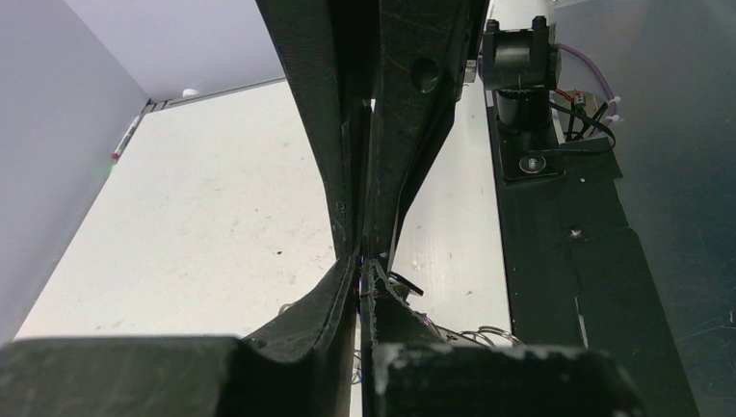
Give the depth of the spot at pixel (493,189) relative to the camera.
0.510 m

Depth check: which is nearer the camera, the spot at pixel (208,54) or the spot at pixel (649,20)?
the spot at pixel (649,20)

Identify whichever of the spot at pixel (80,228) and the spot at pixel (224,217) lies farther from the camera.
the spot at pixel (80,228)

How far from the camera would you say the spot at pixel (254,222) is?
0.605 m

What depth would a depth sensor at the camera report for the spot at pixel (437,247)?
0.485 m

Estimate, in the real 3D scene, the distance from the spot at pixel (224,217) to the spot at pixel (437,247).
0.334 m

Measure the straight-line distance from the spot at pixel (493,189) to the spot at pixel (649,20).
0.370 m

